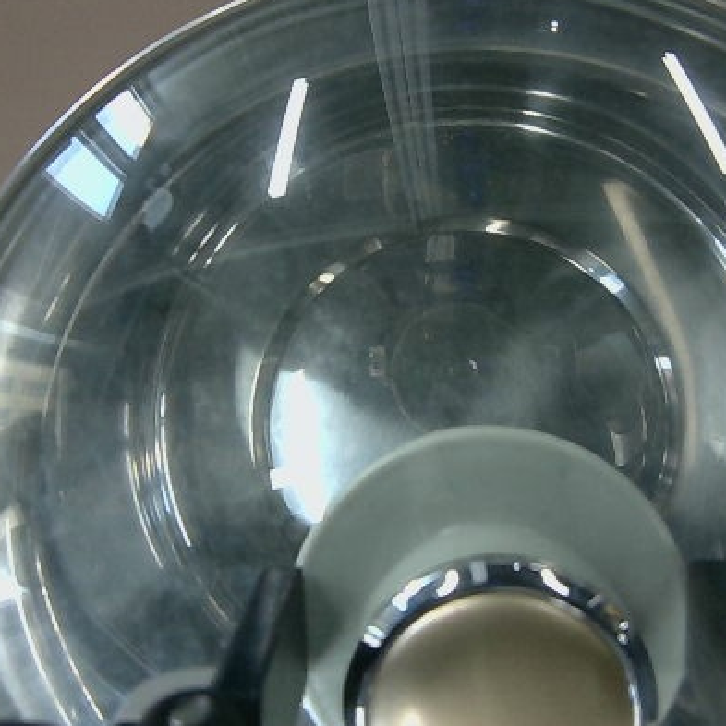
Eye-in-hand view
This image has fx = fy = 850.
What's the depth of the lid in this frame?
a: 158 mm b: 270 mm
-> b: 270 mm
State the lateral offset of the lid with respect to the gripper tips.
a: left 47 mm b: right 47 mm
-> a: left 47 mm
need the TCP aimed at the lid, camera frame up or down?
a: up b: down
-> a: up
